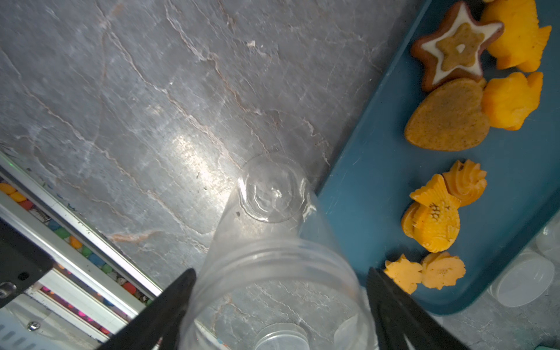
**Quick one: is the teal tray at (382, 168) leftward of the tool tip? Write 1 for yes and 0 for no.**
0

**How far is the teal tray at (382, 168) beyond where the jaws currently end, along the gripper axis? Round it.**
9 centimeters

